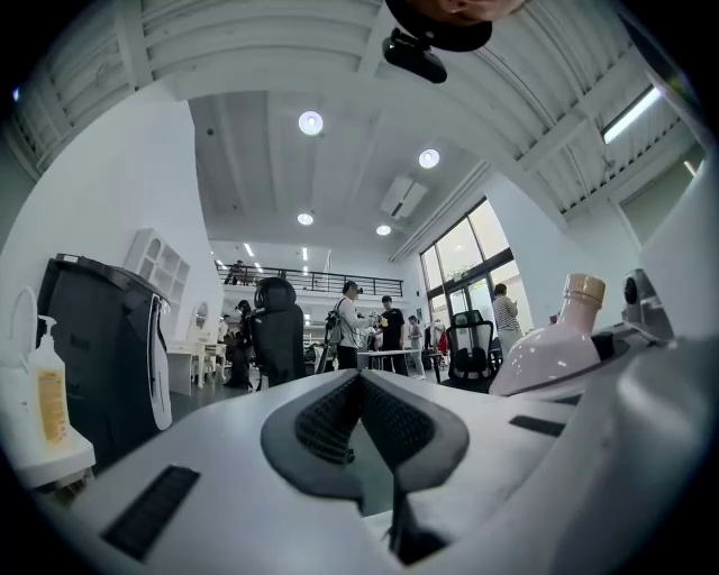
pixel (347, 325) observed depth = 1997 mm
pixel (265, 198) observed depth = 5431 mm
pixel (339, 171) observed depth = 4732 mm
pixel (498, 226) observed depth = 3677 mm
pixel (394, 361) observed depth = 2325 mm
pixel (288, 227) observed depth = 6378 mm
